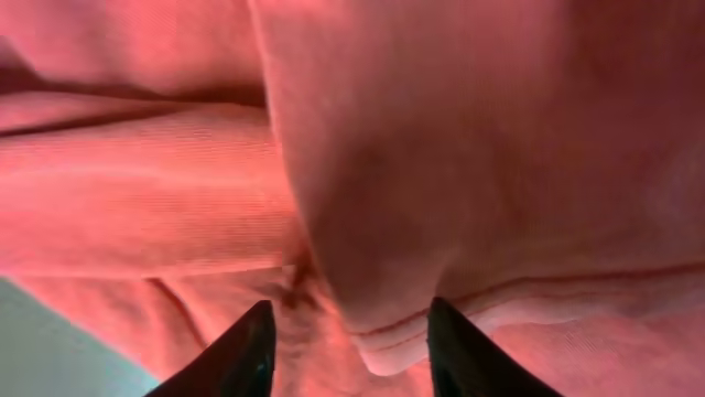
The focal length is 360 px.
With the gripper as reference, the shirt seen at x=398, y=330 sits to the right.
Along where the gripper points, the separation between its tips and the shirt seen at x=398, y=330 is 0.014 m.
